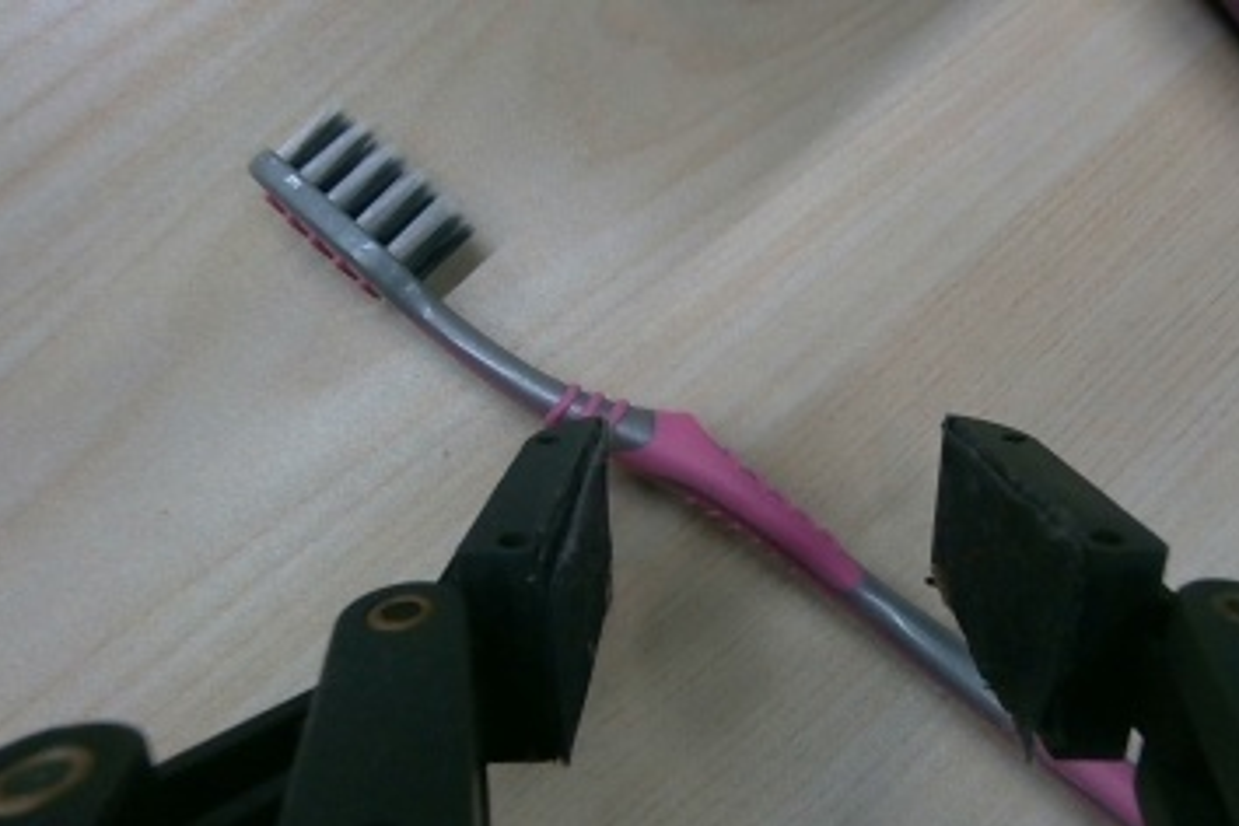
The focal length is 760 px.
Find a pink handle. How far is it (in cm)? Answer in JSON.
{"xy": [684, 460], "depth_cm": 11.4}
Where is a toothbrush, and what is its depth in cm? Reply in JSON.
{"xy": [355, 201], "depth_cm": 11.5}
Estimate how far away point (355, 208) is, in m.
0.115
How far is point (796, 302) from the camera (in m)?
0.125
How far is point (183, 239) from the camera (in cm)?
11.6
